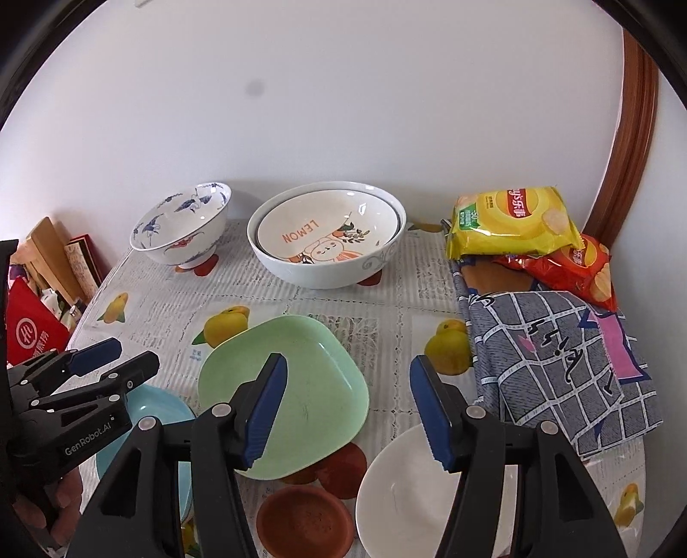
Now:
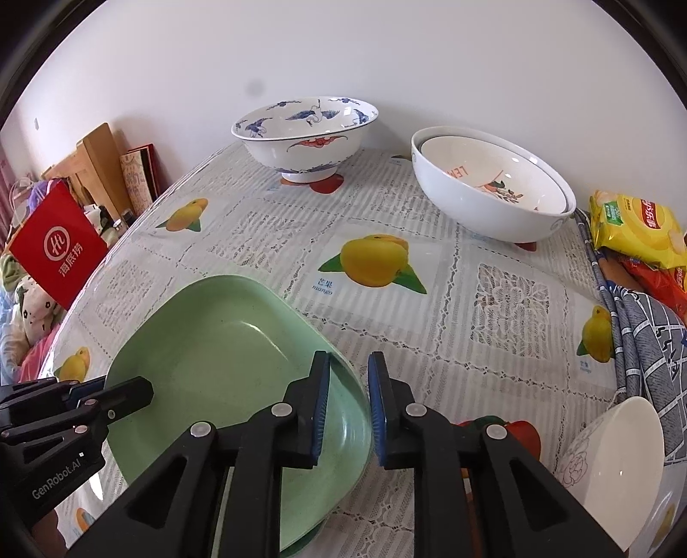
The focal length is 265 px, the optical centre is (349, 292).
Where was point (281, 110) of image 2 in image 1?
[169, 205]
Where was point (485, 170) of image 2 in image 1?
[334, 216]
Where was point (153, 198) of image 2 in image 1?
[96, 285]
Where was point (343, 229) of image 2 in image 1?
[210, 308]
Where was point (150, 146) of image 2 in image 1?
[86, 236]
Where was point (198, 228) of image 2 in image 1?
[123, 320]
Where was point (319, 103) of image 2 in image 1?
[196, 191]
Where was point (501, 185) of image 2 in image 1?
[350, 226]
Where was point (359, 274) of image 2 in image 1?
[216, 343]
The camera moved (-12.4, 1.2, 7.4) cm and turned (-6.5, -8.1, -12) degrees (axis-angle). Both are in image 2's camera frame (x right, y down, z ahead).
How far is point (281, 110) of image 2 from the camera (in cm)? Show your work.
Same point in image 1: (169, 205)
Lens distortion: too large to triangulate
Depth ≈ 31.2 cm
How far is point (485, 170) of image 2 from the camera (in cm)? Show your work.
Same point in image 1: (334, 216)
Lens distortion: too large to triangulate
Depth ≈ 29.4 cm
